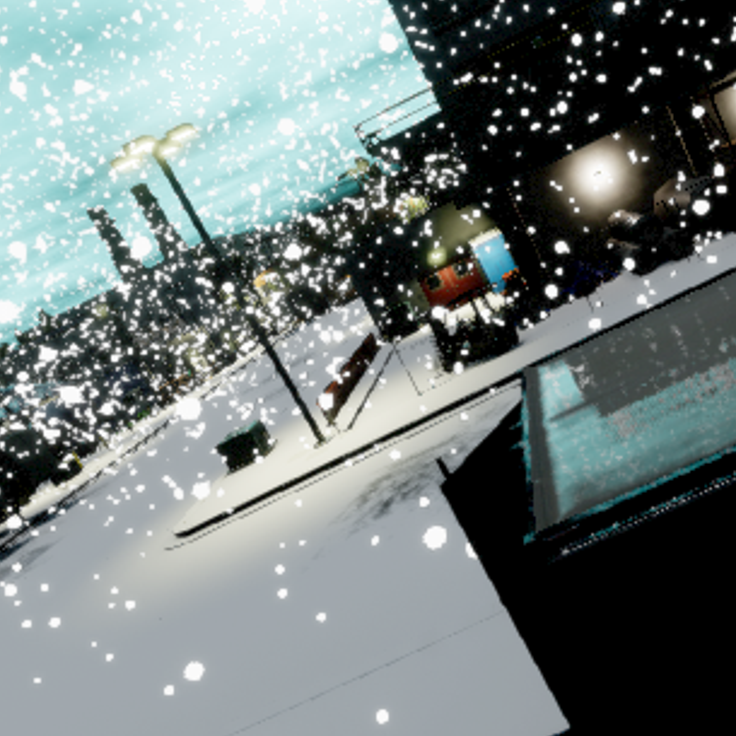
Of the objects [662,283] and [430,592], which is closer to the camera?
[430,592]

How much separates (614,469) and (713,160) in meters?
29.9

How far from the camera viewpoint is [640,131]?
2917cm

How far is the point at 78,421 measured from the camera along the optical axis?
7997 centimetres

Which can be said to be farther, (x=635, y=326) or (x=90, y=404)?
(x=90, y=404)

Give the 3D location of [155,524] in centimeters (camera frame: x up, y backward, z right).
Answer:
(-522, -2752, -678)

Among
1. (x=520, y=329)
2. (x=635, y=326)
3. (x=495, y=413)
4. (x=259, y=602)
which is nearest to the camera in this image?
(x=635, y=326)

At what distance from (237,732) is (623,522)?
9.08 m

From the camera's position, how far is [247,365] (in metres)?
76.4

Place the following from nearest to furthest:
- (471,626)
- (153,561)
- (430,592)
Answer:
(471,626) < (430,592) < (153,561)

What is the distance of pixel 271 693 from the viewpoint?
458 inches

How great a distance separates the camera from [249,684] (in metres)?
12.3

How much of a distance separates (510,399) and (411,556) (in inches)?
278

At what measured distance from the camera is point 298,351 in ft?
213

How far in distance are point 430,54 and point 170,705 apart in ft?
80.8

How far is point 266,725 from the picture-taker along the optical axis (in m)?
10.3

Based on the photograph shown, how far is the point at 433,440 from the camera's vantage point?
773 inches

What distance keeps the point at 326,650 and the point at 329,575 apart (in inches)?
112

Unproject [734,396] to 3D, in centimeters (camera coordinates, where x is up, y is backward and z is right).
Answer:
(-12, -312, 159)

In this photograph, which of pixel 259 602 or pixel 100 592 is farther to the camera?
pixel 100 592

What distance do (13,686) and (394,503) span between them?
940 cm

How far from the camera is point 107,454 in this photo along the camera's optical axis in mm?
57539

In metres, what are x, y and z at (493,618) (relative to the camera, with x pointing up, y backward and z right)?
(-3.14, -9.56, 1.62)
